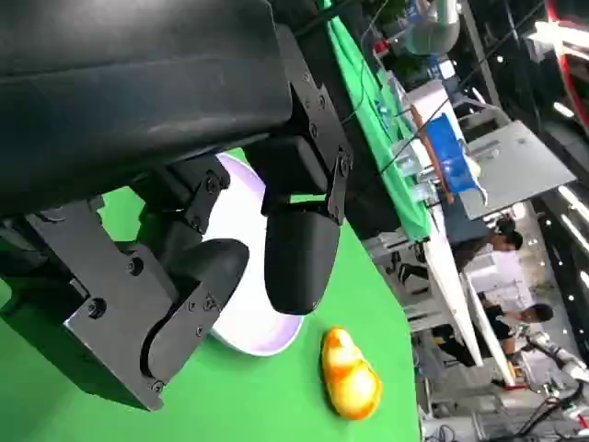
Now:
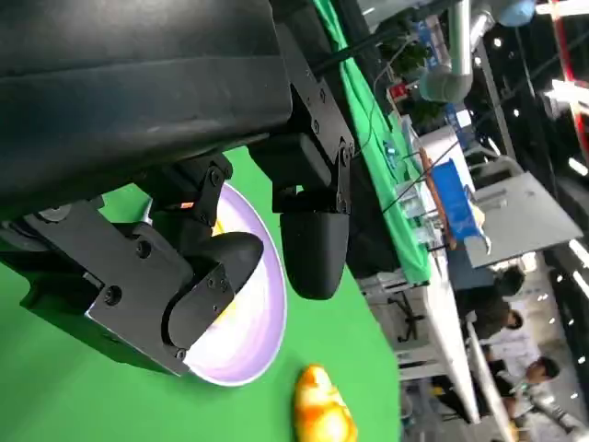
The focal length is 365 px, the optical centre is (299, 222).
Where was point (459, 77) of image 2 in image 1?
[445, 29]
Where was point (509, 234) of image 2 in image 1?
[503, 184]
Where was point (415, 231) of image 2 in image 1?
[413, 189]
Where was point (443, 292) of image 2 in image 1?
[441, 246]
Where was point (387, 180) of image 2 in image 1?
[383, 141]
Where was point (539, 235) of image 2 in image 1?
[533, 182]
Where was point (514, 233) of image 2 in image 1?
[508, 182]
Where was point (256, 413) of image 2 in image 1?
[290, 378]
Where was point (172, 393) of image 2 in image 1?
[215, 367]
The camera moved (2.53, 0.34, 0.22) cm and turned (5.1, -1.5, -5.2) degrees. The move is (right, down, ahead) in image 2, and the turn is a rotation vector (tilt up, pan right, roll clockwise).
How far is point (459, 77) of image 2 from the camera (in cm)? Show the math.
Match in image 1: (445, 29)
Lens distortion: small
Without the rotation = (445, 29) rotated by (-5.1, 1.5, 5.2) degrees = (465, 81)
Shift in x = 465 - 459 = 6 px, too small to triangulate
Depth by eye ~ 137.8 cm
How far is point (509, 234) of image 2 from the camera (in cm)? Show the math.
Match in image 1: (503, 184)
Lens distortion: small
Without the rotation = (503, 184) rotated by (-5.1, 1.5, 5.2) degrees = (516, 236)
Shift in x = 516 - 509 = 7 px, too small to triangulate
Depth by eye ~ 128.4 cm
